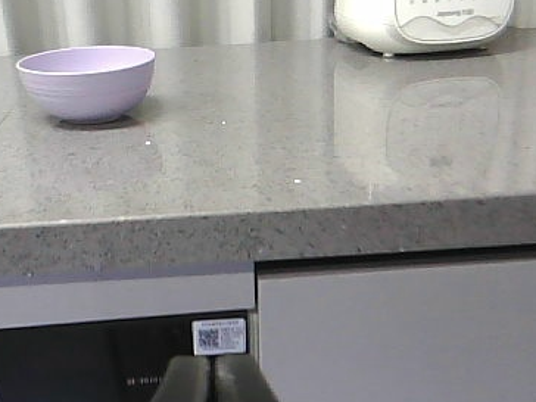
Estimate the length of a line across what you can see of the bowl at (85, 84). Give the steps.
Real span ~ 11.5 cm
Edges: (24, 84), (149, 84)
Apparent span = 149 - 24 = 125 px
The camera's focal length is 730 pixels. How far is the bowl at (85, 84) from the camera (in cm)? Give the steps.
Depth = focal length * real span / apparent span = 730 * 11.5 / 125 = 67.2 cm
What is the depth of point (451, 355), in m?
0.563
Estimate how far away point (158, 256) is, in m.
0.505
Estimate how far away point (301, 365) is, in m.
0.560
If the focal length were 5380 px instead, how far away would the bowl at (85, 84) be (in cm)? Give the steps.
Depth = focal length * real span / apparent span = 5380 * 11.5 / 125 = 495.0 cm
